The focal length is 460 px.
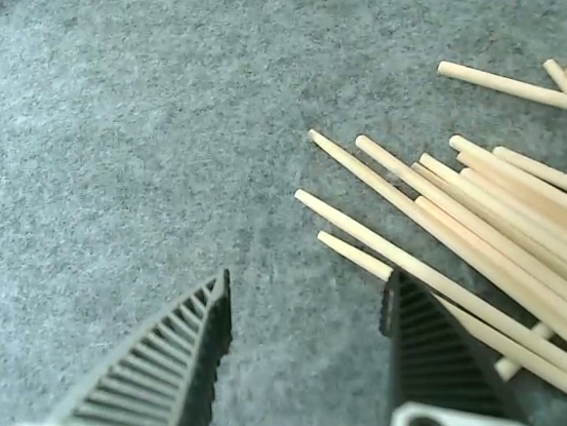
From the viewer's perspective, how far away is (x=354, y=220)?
0.189 metres

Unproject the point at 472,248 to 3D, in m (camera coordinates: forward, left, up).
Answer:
(0.171, -0.068, -0.013)

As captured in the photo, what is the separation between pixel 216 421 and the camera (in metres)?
0.170

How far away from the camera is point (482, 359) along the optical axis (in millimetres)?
94

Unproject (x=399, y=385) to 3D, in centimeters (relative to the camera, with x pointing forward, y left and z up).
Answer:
(8.7, -2.1, -3.2)

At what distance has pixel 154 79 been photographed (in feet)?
0.804

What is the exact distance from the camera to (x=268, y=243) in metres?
0.194

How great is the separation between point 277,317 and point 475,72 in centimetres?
13.6

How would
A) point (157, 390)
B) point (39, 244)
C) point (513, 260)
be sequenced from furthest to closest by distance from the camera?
point (39, 244) → point (513, 260) → point (157, 390)

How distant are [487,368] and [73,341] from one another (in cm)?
16.5

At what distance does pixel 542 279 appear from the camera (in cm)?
16.3

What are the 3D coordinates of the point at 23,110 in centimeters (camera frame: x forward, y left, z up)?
(25.5, 14.6, 5.7)

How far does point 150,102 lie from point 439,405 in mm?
205

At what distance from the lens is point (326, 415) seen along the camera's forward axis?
0.164 m

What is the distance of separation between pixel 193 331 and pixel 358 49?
0.173 metres

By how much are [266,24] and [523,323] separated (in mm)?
186

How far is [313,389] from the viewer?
0.552ft

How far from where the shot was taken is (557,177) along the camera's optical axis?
0.581 feet

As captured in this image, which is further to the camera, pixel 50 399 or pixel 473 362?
pixel 50 399

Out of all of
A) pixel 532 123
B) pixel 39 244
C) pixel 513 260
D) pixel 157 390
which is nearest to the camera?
pixel 157 390

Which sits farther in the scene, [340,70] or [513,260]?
[340,70]

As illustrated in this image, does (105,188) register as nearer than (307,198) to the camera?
No

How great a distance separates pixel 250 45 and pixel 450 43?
0.098m
